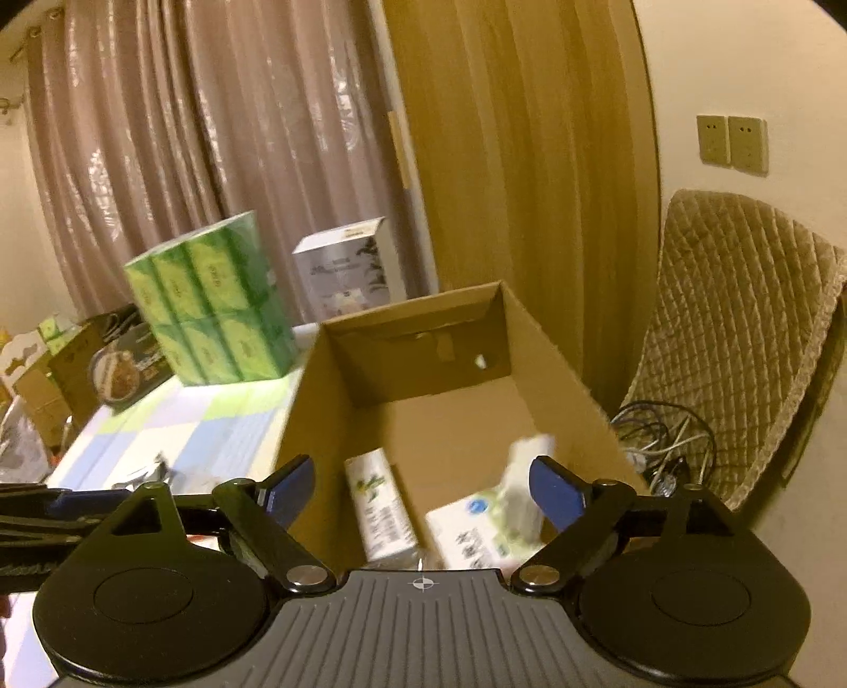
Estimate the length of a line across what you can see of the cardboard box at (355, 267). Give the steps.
True size ≈ 15.2 cm
Edges: (302, 280), (398, 257)
Size in pixels = √((398 - 302)² + (280 - 257)²) = 99 px
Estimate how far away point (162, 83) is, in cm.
96.8
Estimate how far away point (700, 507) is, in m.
0.068
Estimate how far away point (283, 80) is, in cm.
109.5
